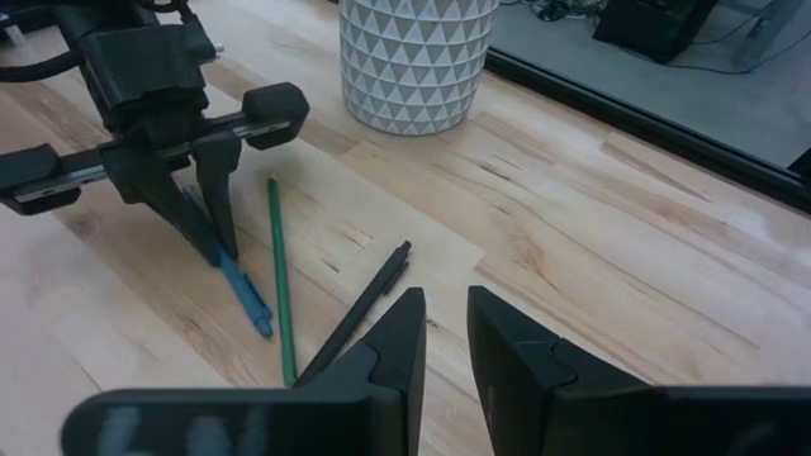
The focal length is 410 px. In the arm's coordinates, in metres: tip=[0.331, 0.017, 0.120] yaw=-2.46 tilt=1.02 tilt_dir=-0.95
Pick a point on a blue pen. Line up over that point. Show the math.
Blue pen: at (257, 310)
Going straight down, the gripper lands at: (397, 423)
Gap right in the picture ≈ -0.088 m
Gap up in the picture ≈ 0.062 m
Picture right, in the arm's axes = (cos(yaw), sin(yaw)) = (cos(-2.46), sin(-2.46)) = (-0.777, -0.630)
Picture up, in the arm's axes = (-sin(yaw), cos(yaw)) = (0.630, -0.777)
Move = gap right * picture right + gap up * picture up = -0.088 * (-0.777, -0.630) + 0.062 * (0.630, -0.777) = (0.107, 0.007) m
New position = tip + move = (0.331, 0.017) + (0.107, 0.007) = (0.438, 0.024) m
Distance to move = sqrt(0.107^2 + 0.007^2) = 0.107 m
Already lined up (within 0.02 m)? 0.107 >= 0.02, so no
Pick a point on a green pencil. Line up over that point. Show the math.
Green pencil: at (283, 290)
Going straight down, the gripper lands at: (397, 423)
Gap right in the picture ≈ -0.076 m
Gap up in the picture ≈ 0.078 m
Picture right, in the arm's axes = (cos(yaw), sin(yaw)) = (cos(-2.46), sin(-2.46)) = (-0.777, -0.630)
Picture up, in the arm's axes = (-sin(yaw), cos(yaw)) = (0.630, -0.777)
Move = gap right * picture right + gap up * picture up = -0.076 * (-0.777, -0.630) + 0.078 * (0.630, -0.777) = (0.108, -0.013) m
New position = tip + move = (0.331, 0.017) + (0.108, -0.013) = (0.439, 0.004) m
Distance to move = sqrt(0.108^2 + (-0.013)^2) = 0.109 m
Already lined up (within 0.02 m)? 0.109 >= 0.02, so no
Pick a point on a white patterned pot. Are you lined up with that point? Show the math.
White patterned pot: at (412, 39)
Going straight down, the gripper lands at: (397, 423)
Gap right in the picture ≈ -0.001 m
Gap up in the picture ≈ 0.248 m
Picture right, in the arm's axes = (cos(yaw), sin(yaw)) = (cos(-2.46), sin(-2.46)) = (-0.777, -0.630)
Picture up, in the arm's axes = (-sin(yaw), cos(yaw)) = (0.630, -0.777)
Move = gap right * picture right + gap up * picture up = -0.001 * (-0.777, -0.630) + 0.248 * (0.630, -0.777) = (0.157, -0.192) m
New position = tip + move = (0.331, 0.017) + (0.157, -0.192) = (0.488, -0.175) m
Distance to move = sqrt(0.157^2 + (-0.192)^2) = 0.248 m
Lined up (within 0.02 m)? 0.248 >= 0.02, so no
